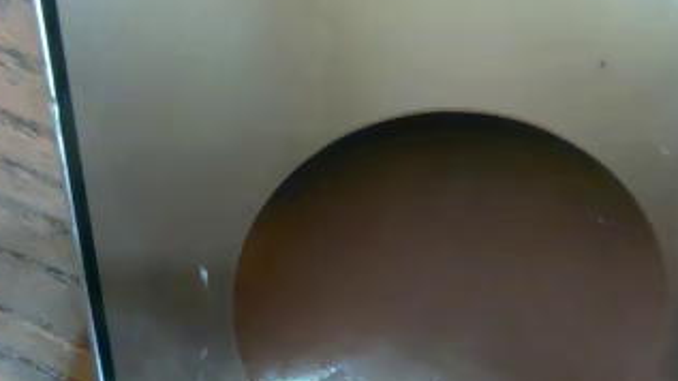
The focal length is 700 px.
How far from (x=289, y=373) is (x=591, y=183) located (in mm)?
43

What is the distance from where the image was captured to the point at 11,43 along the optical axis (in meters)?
0.08

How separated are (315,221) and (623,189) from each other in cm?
3.4

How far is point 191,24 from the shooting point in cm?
7.5

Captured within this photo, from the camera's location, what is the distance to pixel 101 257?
0.09 m

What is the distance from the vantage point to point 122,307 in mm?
86

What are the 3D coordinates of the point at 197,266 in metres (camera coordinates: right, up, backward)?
(-0.016, -0.009, -0.083)

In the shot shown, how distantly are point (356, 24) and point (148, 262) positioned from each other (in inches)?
1.43

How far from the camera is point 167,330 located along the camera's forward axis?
0.09 m

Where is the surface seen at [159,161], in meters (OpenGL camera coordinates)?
(-0.019, 0.003, -0.080)

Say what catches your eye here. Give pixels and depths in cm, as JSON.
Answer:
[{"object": "phone", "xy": [456, 309], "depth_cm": 8.0}]

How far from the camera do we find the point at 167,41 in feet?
0.25

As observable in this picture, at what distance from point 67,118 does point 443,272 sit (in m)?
0.04

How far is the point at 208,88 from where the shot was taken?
77 millimetres

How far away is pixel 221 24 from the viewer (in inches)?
2.94
